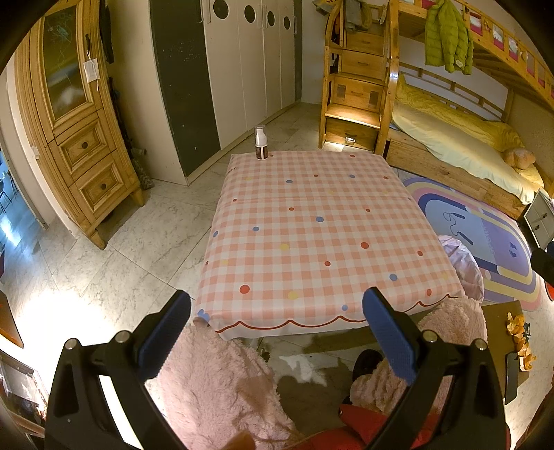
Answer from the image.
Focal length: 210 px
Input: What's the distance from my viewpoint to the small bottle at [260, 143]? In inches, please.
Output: 20.6 in
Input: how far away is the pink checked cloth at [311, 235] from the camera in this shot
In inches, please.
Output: 14.6 in
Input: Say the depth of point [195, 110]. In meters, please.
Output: 1.024 m
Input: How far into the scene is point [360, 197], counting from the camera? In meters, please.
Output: 0.440 m
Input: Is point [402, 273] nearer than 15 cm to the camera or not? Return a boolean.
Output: false
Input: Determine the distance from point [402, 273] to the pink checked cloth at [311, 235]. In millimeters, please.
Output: 174 mm
